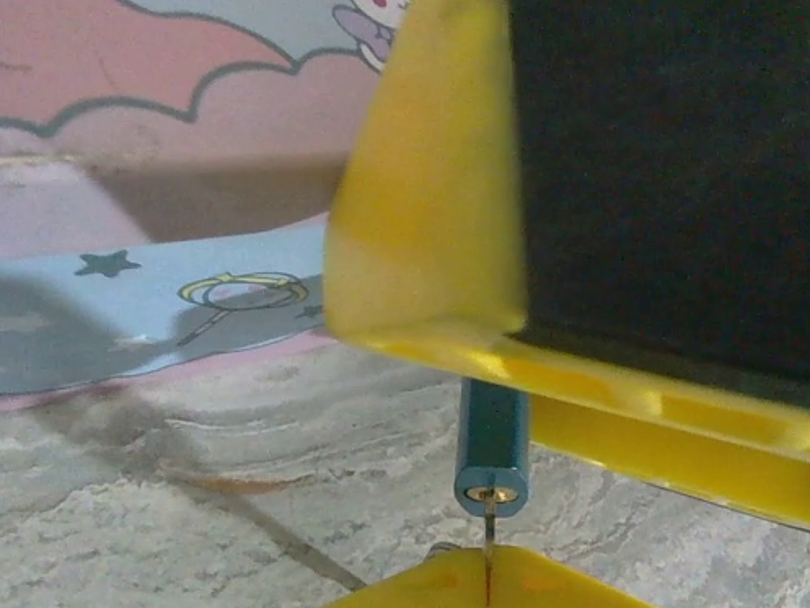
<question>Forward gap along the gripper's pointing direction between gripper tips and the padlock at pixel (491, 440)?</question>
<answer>Approx. 0.007 m.</answer>
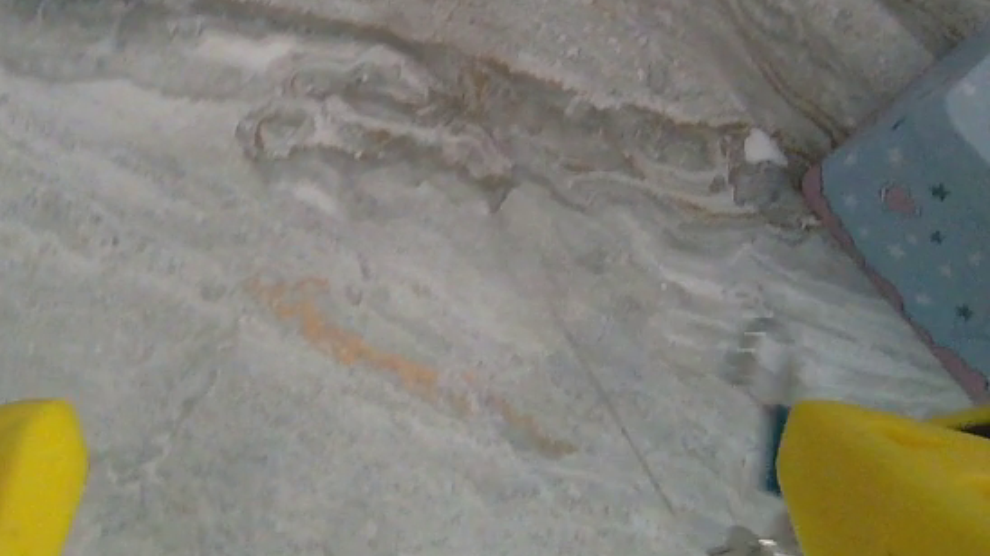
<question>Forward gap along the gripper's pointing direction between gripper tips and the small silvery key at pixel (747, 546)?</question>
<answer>Approx. 0.097 m.</answer>
